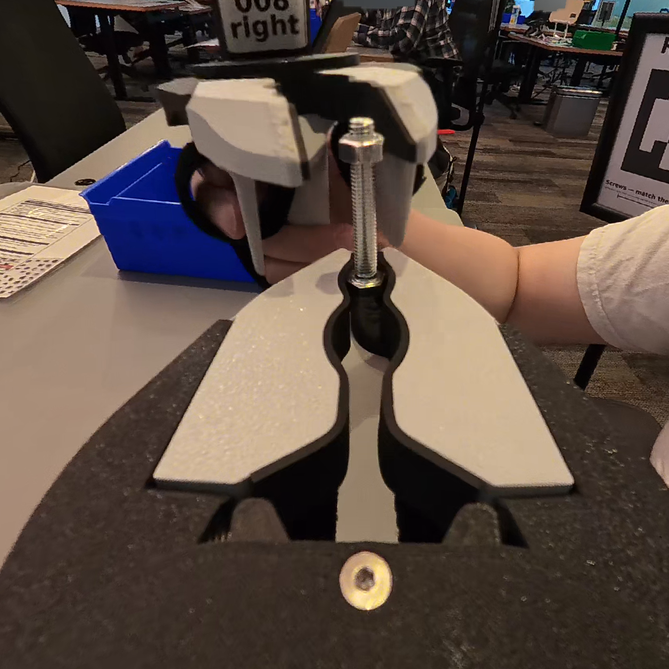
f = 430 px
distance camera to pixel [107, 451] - 0.073 meters
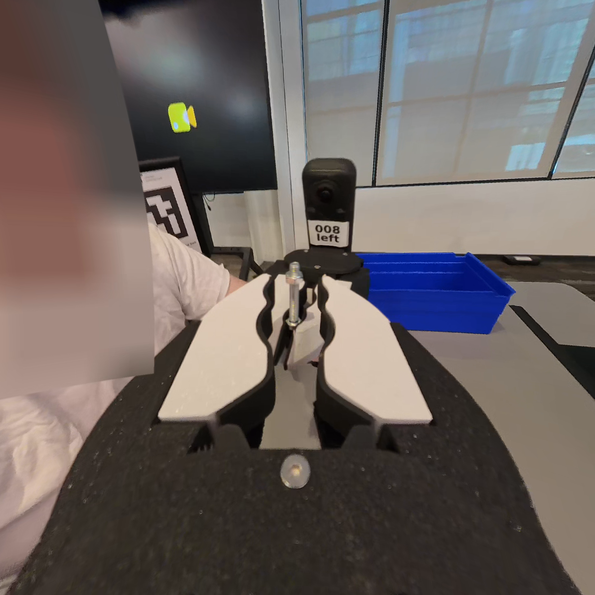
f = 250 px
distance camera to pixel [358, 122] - 2.438 meters
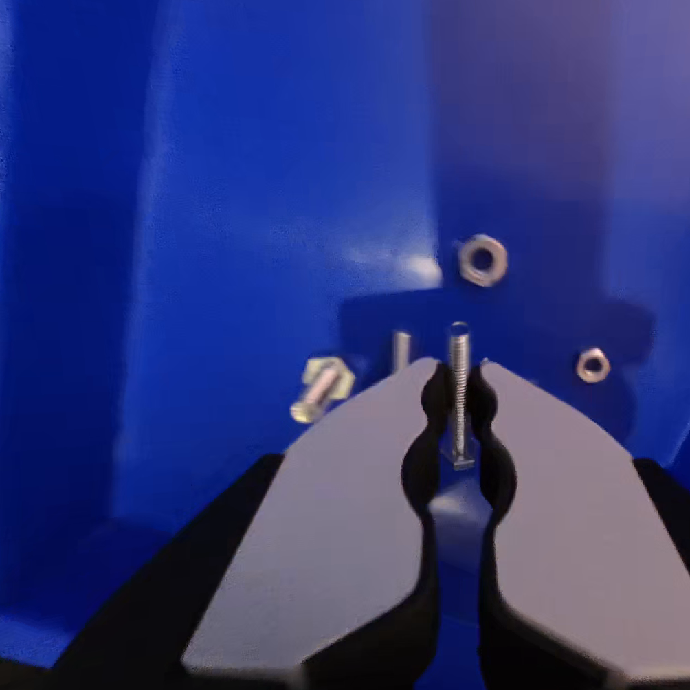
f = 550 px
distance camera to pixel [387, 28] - 0.158 meters
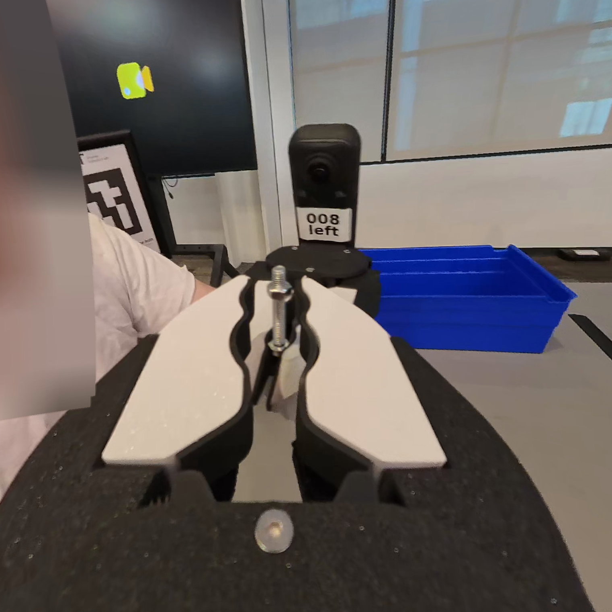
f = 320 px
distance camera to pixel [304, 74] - 2.512 meters
